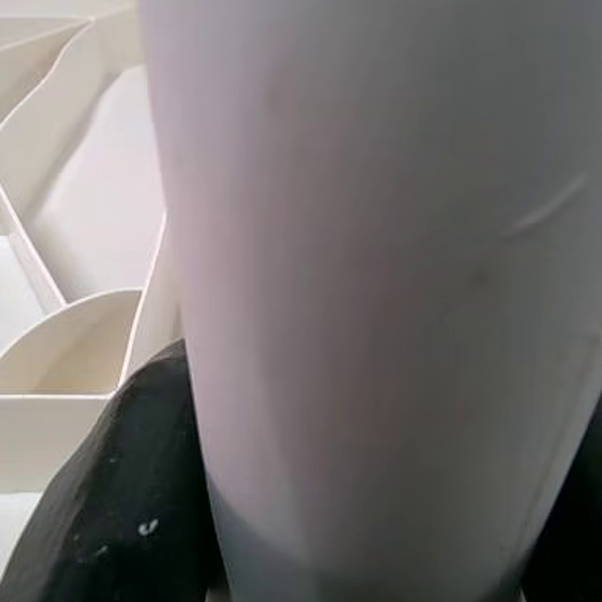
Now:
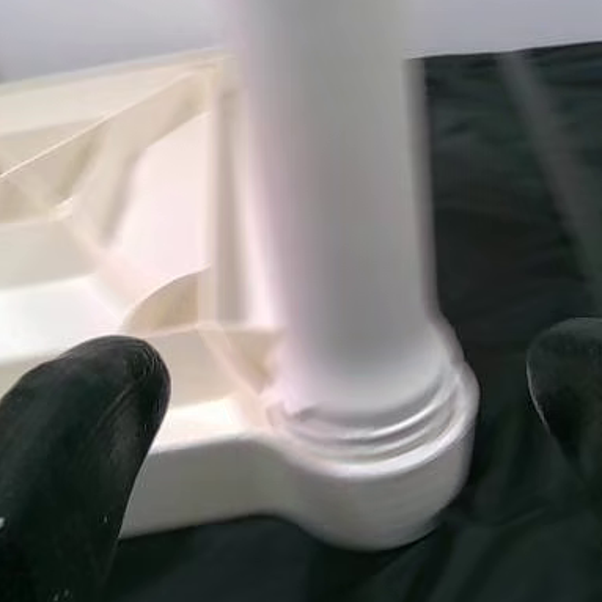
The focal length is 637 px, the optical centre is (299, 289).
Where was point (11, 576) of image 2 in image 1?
on the gripper
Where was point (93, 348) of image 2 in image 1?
on the gripper
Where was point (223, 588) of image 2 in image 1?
out of view
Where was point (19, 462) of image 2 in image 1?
on the gripper
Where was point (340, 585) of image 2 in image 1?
out of view
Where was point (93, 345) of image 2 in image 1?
on the gripper
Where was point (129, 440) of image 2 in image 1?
on the gripper
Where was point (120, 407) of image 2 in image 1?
on the gripper
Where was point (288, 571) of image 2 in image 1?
out of view
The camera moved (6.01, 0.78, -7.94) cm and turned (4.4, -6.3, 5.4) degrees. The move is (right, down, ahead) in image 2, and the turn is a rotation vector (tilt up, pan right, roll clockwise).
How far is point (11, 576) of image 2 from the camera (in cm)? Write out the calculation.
Same point in image 1: it moves with the camera, so can't triangulate
Depth by eye ~ 5.7 cm
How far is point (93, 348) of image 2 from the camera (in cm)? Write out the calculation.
Same point in image 1: it moves with the camera, so can't triangulate
Depth by eye ~ 8.8 cm
